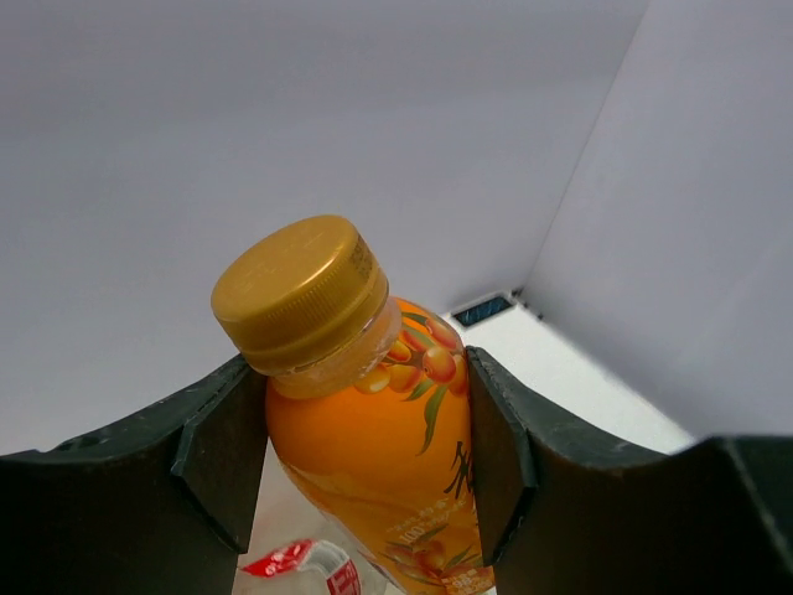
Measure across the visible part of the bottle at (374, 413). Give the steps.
Actual span ≈ 5.1 cm
Endpoints: (279, 456), (466, 373)
Apparent span = sqrt((466 - 279)^2 + (456 - 373)^2) = 205 px
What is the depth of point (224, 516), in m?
0.100
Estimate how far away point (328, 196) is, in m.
0.425
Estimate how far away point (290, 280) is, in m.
0.100
